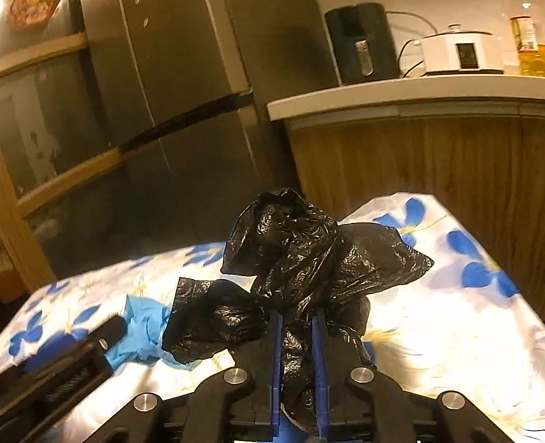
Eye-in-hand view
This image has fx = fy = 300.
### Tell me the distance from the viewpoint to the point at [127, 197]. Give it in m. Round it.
around 1.23 m

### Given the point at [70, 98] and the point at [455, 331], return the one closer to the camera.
the point at [455, 331]

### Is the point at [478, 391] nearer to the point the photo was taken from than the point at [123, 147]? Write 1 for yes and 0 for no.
1

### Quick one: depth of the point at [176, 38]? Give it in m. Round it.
around 0.68 m

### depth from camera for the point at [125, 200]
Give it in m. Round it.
around 1.23 m

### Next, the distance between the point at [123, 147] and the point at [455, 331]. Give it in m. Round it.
around 1.26 m

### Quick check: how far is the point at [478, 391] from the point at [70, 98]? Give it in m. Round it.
around 1.48 m

